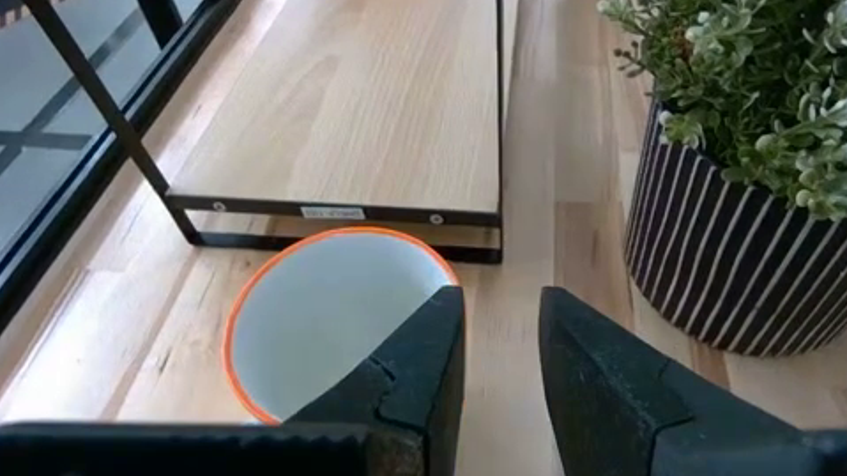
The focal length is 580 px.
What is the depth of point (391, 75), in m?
0.410
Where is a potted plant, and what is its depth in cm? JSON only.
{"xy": [819, 22], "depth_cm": 18.7}
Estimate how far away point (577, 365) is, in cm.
8.0
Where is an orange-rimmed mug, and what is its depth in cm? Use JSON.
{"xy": [343, 285], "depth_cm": 24.1}
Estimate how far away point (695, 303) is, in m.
0.286
